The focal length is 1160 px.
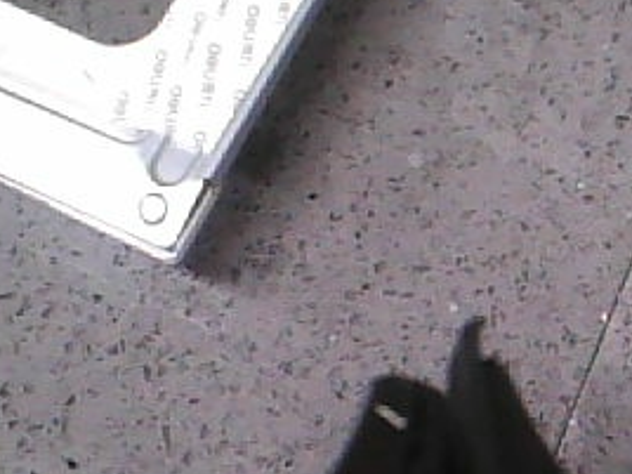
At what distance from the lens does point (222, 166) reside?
26.4 centimetres

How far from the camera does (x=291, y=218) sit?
297 millimetres

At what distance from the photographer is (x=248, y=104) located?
0.266m

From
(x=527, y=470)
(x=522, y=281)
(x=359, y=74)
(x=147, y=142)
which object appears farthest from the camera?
(x=359, y=74)

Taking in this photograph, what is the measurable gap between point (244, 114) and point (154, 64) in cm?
2.7

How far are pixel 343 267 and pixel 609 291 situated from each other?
0.067 meters

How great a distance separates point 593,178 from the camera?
0.969 feet

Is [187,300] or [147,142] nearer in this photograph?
[147,142]

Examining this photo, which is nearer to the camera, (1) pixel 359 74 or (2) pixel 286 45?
(2) pixel 286 45

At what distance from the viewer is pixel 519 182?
29.6cm

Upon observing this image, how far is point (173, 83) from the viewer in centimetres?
27.1

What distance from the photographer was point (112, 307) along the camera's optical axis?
0.293m

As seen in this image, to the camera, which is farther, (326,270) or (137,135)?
(326,270)

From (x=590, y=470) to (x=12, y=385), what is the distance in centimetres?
13.8

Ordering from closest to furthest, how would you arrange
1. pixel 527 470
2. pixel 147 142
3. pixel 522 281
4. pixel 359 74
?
1. pixel 527 470
2. pixel 147 142
3. pixel 522 281
4. pixel 359 74

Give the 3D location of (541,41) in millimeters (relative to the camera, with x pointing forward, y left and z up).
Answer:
(309, -61, 53)

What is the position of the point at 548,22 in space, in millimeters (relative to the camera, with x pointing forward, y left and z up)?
(311, -64, 59)

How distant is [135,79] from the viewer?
0.905 feet

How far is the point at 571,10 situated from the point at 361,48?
0.059 metres

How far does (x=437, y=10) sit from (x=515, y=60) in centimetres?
2.6

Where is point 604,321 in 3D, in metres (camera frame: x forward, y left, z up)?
(0.283, -0.071, -0.021)

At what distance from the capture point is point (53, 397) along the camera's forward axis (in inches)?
11.31

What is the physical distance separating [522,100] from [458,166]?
0.026m
